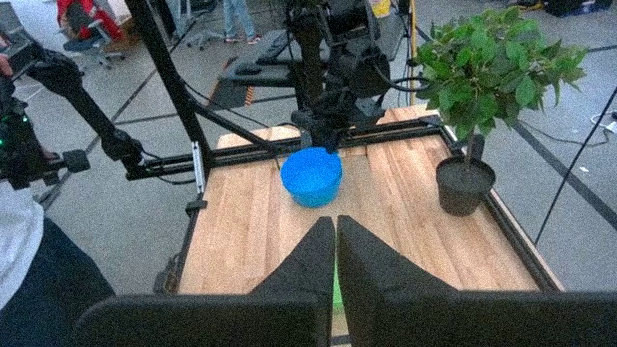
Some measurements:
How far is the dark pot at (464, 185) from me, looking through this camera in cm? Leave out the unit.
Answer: 67.6
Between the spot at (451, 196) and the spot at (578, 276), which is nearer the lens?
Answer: spot at (451, 196)
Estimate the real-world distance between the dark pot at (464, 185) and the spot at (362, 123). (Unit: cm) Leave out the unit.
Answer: 30.5
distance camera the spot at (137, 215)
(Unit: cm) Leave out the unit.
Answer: 210.3
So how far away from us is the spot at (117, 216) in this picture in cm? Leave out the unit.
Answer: 212.8
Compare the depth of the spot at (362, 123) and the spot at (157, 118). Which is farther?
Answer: spot at (157, 118)
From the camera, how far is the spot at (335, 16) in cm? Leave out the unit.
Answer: 46.4
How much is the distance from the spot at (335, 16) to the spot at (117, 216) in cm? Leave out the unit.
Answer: 219.3
